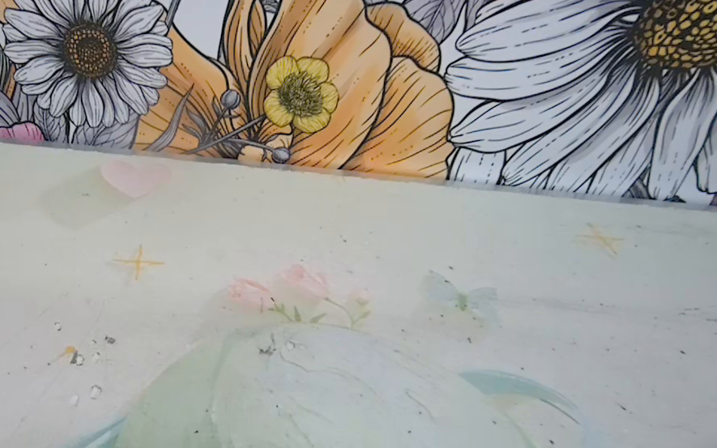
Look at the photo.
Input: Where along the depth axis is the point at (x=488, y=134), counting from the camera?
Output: Approx. 50.3 centimetres
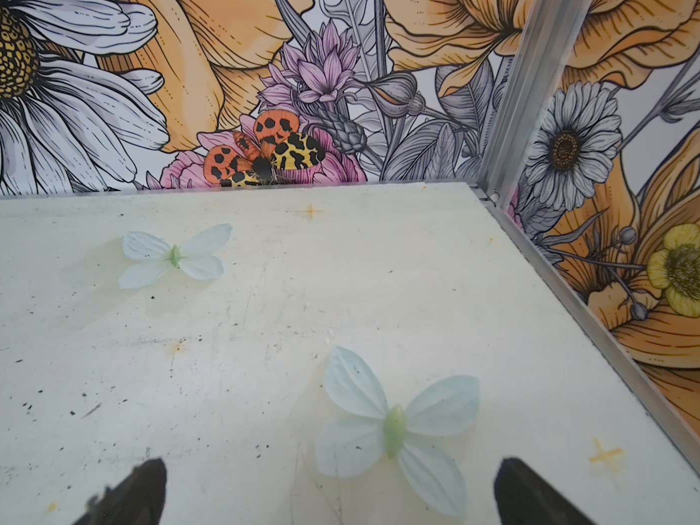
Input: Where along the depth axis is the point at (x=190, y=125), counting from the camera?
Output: Approx. 39.3 centimetres
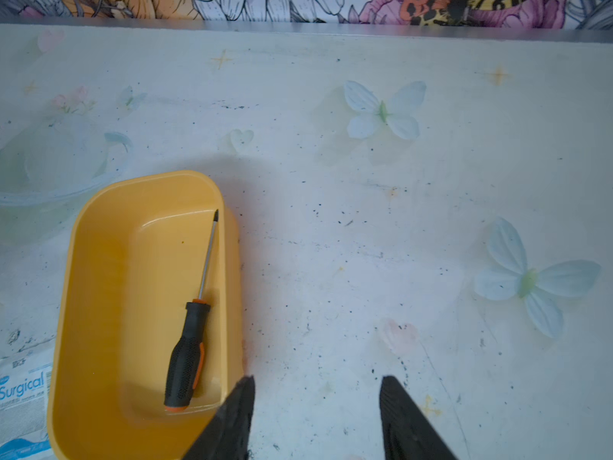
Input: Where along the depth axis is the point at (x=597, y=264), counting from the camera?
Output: Approx. 24.3 centimetres
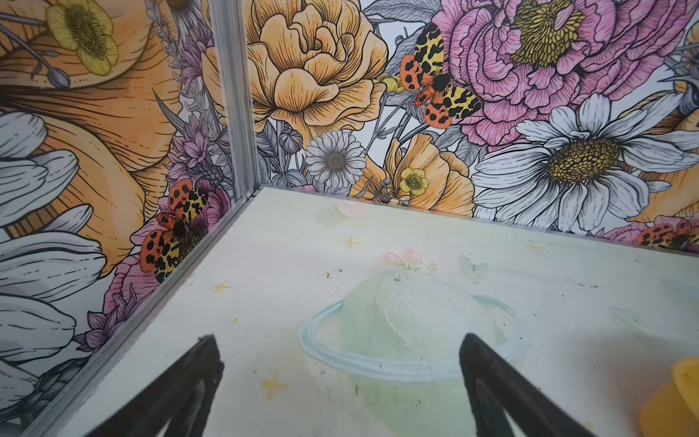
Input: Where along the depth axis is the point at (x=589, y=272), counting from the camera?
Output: Approx. 39.7 centimetres
